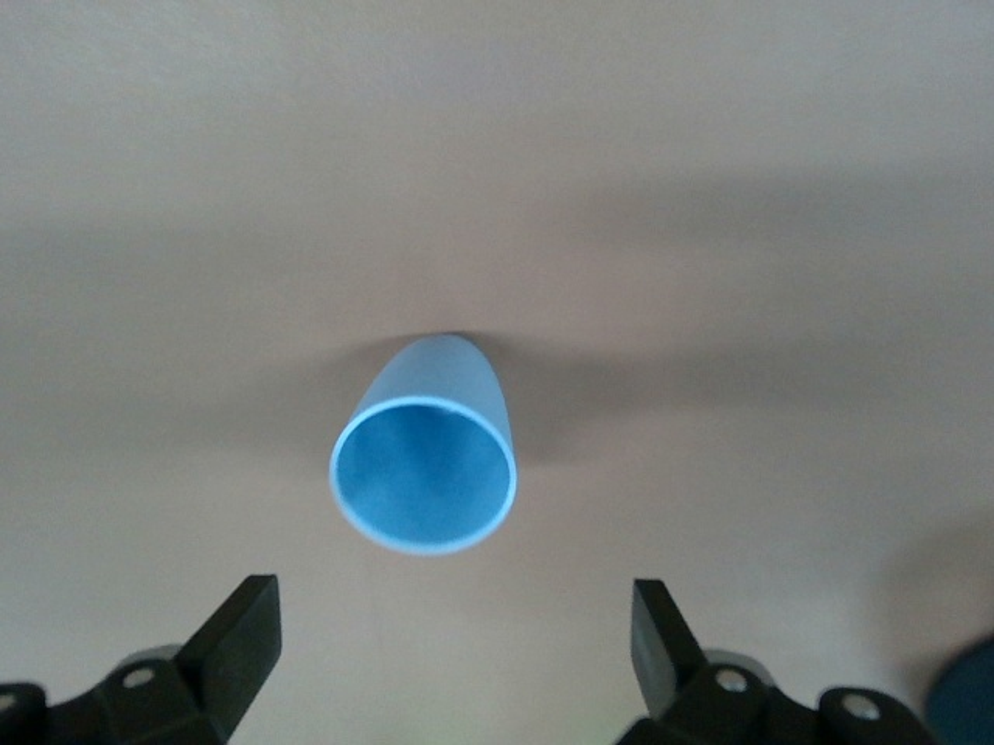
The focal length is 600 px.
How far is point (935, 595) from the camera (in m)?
0.427
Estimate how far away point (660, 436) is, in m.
0.370
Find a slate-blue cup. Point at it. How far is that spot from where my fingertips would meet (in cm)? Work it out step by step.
Where the fingertips would meet: pixel (461, 593), depth ≈ 16.4 cm
Slate-blue cup: pixel (423, 474), depth ≈ 31.2 cm
Forward = object depth − fingertip depth = 31.2 − 16.4 = 14.8 cm
Right of the fingertips ≈ -3.0 cm
Down from the fingertips ≈ -0.8 cm
Total distance = √(forward² + right² + down²) = √(14.8² + (-3.0)² + (-0.8)²) = 15.1 cm
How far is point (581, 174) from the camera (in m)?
0.304
